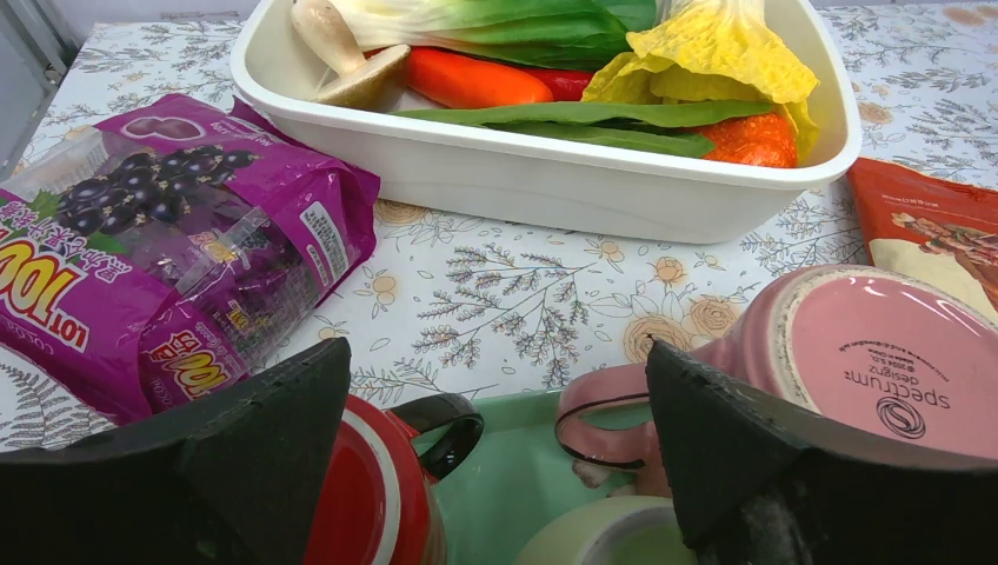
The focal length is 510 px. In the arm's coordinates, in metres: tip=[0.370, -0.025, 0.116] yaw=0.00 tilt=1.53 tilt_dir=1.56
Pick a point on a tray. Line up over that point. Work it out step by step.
Tray: pixel (519, 471)
Spot straight below the gripper: (484, 464)
Offset right in the image ≈ 0.015 m
Offset up in the image ≈ -0.002 m
Image right, in the arm's axes = (cos(yaw), sin(yaw)) = (cos(0.00), sin(0.00)) = (1.000, 0.000)
Image up, in the arm's axes = (-sin(yaw), cos(yaw)) = (0.000, 1.000)
Move = offset right × image right + offset up × image up = 0.015 × (1.000, 0.000) + (-0.002) × (0.000, 1.000) = (0.015, -0.002) m
Target = tip + move = (0.370, -0.025) + (0.015, -0.002) = (0.385, -0.027) m
Length of the move = √(0.015² + (-0.002)²) = 0.015 m
Lined up before moving (within 0.02 m)? 0.015 < 0.02, so yes
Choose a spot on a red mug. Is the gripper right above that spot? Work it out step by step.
Red mug: pixel (376, 500)
Spot straight below the gripper: (484, 464)
Offset right in the image ≈ -0.032 m
Offset up in the image ≈ -0.038 m
Image right, in the arm's axes = (cos(yaw), sin(yaw)) = (cos(0.00), sin(0.00)) = (1.000, 0.000)
Image up, in the arm's axes = (-sin(yaw), cos(yaw)) = (0.000, 1.000)
Move = offset right × image right + offset up × image up = -0.032 × (1.000, 0.000) + (-0.038) × (0.000, 1.000) = (-0.032, -0.038) m
Target = tip + move = (0.370, -0.025) + (-0.032, -0.038) = (0.338, -0.063) m
Length of the move = √((-0.032)² + (-0.038)²) = 0.050 m
Lined up (within 0.02 m)? 0.050 ≥ 0.02, so no
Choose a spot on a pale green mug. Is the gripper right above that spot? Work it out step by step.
Pale green mug: pixel (593, 539)
Spot straight below the gripper: (484, 464)
Offset right in the image ≈ 0.024 m
Offset up in the image ≈ -0.051 m
Image right, in the arm's axes = (cos(yaw), sin(yaw)) = (cos(0.00), sin(0.00)) = (1.000, 0.000)
Image up, in the arm's axes = (-sin(yaw), cos(yaw)) = (0.000, 1.000)
Move = offset right × image right + offset up × image up = 0.024 × (1.000, 0.000) + (-0.051) × (0.000, 1.000) = (0.024, -0.051) m
Target = tip + move = (0.370, -0.025) + (0.024, -0.051) = (0.394, -0.076) m
Length of the move = √(0.024² + (-0.051)²) = 0.056 m
Lined up (within 0.02 m)? 0.056 ≥ 0.02, so no
